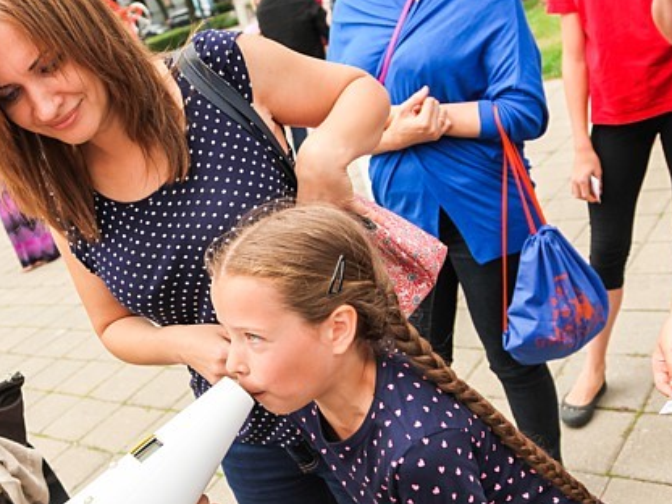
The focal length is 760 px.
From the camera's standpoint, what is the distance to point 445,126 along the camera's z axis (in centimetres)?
229

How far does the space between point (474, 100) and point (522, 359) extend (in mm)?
800

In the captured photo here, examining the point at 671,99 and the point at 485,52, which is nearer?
the point at 485,52

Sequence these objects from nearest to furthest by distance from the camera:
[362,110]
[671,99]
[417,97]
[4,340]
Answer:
[362,110] → [417,97] → [671,99] → [4,340]

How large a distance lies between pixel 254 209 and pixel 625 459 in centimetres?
196

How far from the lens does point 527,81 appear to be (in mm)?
2347

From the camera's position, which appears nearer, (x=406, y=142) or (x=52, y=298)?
(x=406, y=142)

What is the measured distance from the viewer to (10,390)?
215cm

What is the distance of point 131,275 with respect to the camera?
1676mm

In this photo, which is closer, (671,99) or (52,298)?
(671,99)

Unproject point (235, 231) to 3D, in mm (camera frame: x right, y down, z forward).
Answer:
(-212, -42, 1577)

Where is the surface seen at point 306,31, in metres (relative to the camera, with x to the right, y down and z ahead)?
(-0.28, -1.96, 6.87)

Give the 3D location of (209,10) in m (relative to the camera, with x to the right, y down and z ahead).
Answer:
(-6.81, -12.87, 40.58)

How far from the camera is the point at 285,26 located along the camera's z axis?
22.5 feet

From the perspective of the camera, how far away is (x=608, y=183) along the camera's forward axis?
307 cm

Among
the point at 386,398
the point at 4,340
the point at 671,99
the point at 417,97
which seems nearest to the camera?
the point at 386,398

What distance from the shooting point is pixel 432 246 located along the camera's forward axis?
193 centimetres

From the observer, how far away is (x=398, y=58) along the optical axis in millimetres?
2363

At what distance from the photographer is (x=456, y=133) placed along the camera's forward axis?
232 centimetres

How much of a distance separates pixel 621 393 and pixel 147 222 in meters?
2.36

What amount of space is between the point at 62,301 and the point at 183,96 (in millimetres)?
5599

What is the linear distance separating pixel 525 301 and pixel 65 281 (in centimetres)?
593

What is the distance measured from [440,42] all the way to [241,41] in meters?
0.77
